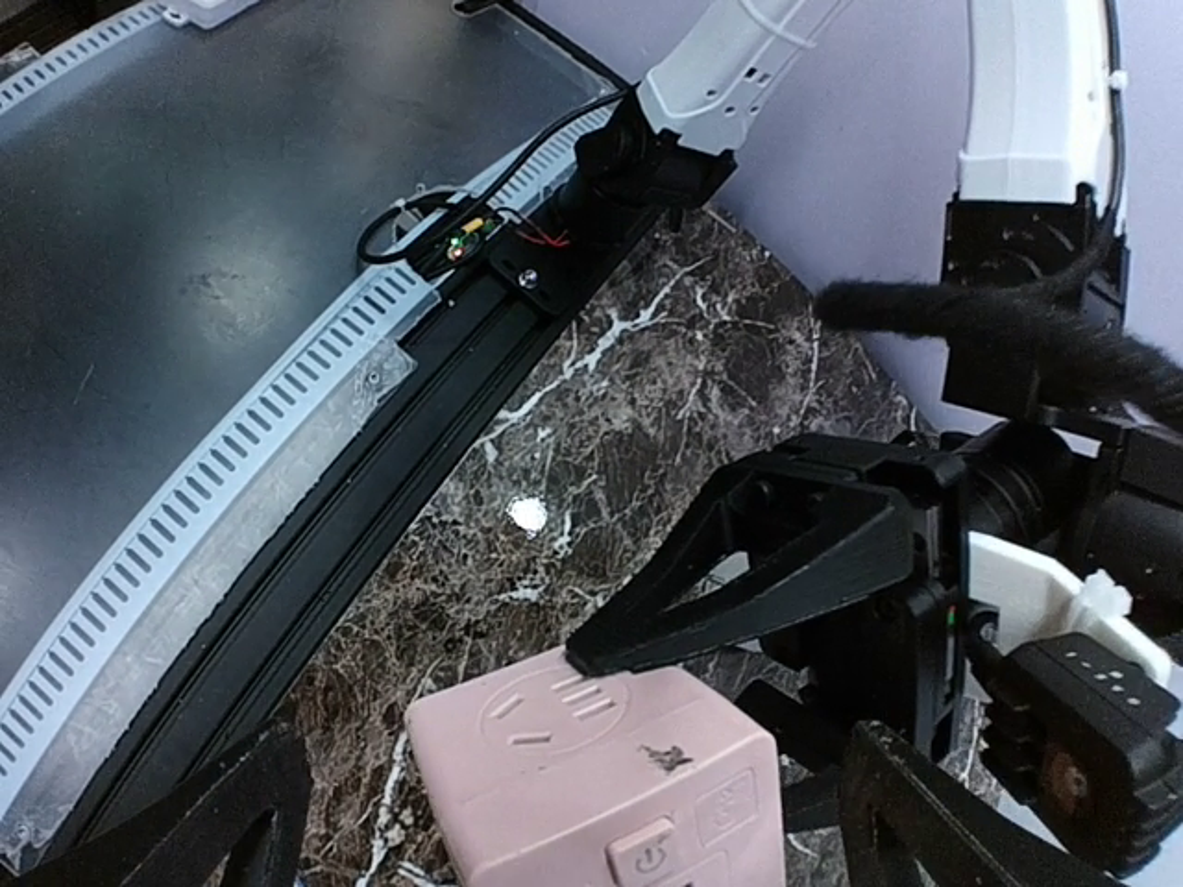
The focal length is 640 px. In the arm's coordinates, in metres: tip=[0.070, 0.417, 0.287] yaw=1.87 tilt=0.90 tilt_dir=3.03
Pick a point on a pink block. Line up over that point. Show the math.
Pink block: pixel (568, 780)
Going straight down, the gripper lands at: (561, 762)
Offset right in the picture ≈ 0.000 m
Offset up in the picture ≈ -0.003 m
Picture right, in the arm's axes = (cos(yaw), sin(yaw)) = (cos(1.87), sin(1.87)) = (-0.295, 0.956)
Picture up, in the arm's axes = (-sin(yaw), cos(yaw)) = (-0.956, -0.295)
Move = offset right * picture right + offset up * picture up = 0.000 * (-0.295, 0.956) + (-0.003) * (-0.956, -0.295) = (0.003, 0.001) m
Target = tip + move = (0.070, 0.417) + (0.003, 0.001) = (0.073, 0.418) m
Length of the move = sqrt(0.003^2 + 0.001^2) = 0.003 m
Lined up to begin with (within 0.02 m)? 0.003 < 0.02, so yes
